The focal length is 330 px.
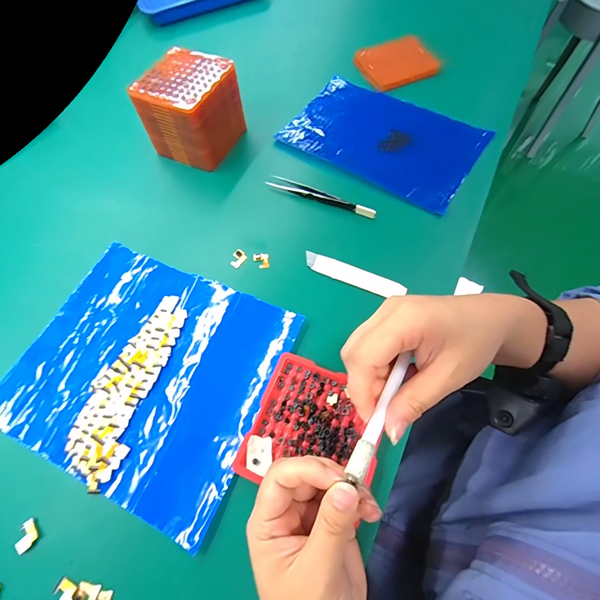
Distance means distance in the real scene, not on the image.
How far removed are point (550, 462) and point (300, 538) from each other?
16.5cm

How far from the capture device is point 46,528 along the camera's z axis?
0.249 meters

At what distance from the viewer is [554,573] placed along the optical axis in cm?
17.2

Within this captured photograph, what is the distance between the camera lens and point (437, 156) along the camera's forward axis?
37.4 centimetres

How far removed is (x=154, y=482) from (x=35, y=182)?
39.5 cm

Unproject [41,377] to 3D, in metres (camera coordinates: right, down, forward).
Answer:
(-0.237, 0.071, 0.300)

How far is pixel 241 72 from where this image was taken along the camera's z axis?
1.829ft

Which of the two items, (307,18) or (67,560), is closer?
(67,560)

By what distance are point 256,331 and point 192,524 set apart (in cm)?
15.7

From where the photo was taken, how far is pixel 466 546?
9.45 inches

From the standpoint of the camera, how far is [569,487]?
19.2 centimetres

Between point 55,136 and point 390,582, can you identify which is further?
point 55,136

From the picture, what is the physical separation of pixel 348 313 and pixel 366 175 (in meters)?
0.167

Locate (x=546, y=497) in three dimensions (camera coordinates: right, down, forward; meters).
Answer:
(0.149, 0.119, 0.198)

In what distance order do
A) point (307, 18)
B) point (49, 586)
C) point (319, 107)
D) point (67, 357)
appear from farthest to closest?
point (307, 18) → point (319, 107) → point (67, 357) → point (49, 586)

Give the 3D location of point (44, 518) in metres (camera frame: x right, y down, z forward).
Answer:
(-0.196, 0.168, 0.251)

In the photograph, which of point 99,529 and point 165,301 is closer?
point 99,529

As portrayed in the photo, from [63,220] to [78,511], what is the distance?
1.031 ft

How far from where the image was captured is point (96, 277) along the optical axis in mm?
337

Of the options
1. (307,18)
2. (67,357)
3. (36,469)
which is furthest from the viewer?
(307,18)

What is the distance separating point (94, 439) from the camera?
0.271m

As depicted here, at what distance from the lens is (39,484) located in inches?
10.33

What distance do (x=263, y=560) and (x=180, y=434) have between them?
5.02 inches
